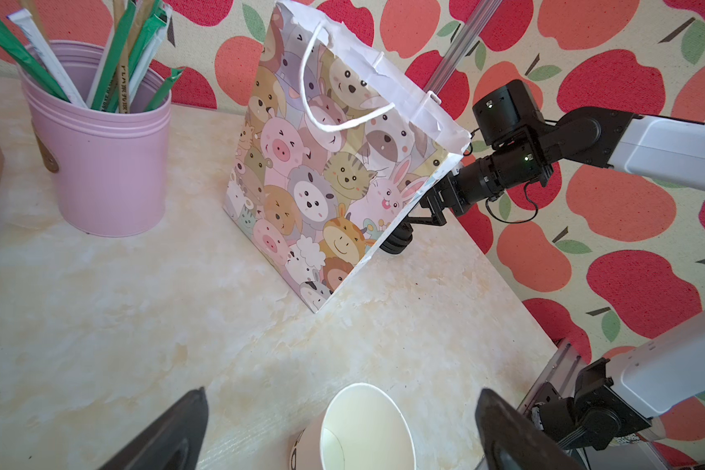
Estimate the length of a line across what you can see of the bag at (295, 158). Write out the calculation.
Actual span ≈ 28.8 cm
Edges: (235, 222), (388, 61)
Apparent span = √((388 - 235)² + (222 - 61)²) = 222 px
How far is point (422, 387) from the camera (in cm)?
41.4
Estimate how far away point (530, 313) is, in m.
0.684
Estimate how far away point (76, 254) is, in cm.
30.3
